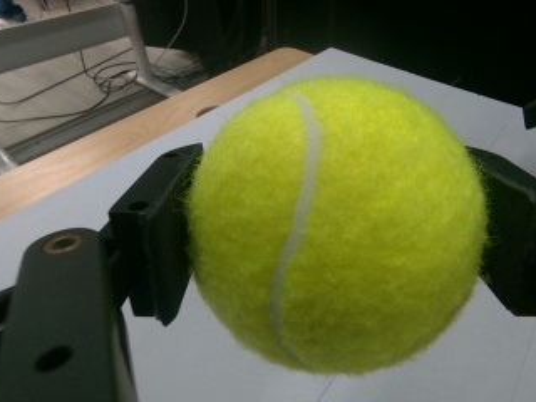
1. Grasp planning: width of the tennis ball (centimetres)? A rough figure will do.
7 centimetres
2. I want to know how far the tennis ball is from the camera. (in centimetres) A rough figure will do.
7 centimetres
